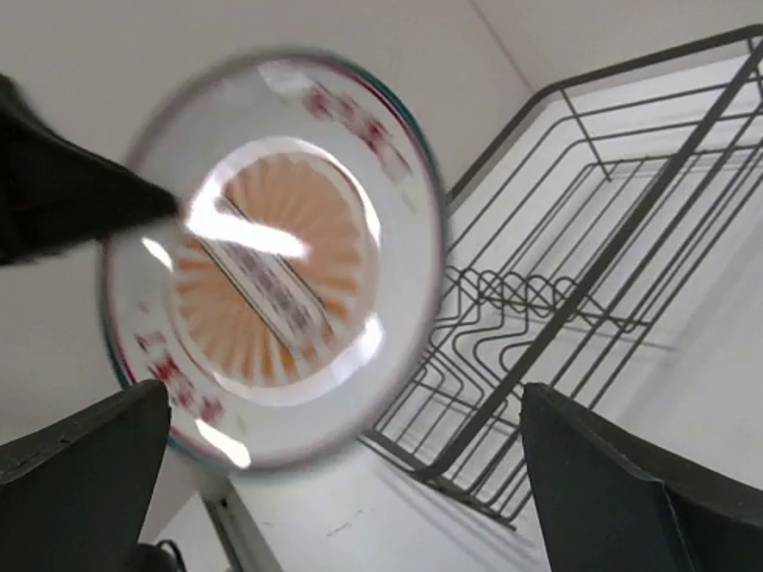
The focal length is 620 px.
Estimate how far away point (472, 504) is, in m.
0.440
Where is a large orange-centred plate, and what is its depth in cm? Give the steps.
Location: (280, 305)
Opposite edges: (272, 53), (272, 469)
Size in the image = 469 - 53 = 416 px
Actual size ≈ 19.0 cm
Distance = focal length * actual size / size in the image = 620 * 19.0 / 416 = 28.3 cm
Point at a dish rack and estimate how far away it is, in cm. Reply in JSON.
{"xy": [593, 224], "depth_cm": 60.9}
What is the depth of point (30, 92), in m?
0.643
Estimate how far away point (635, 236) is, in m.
0.550
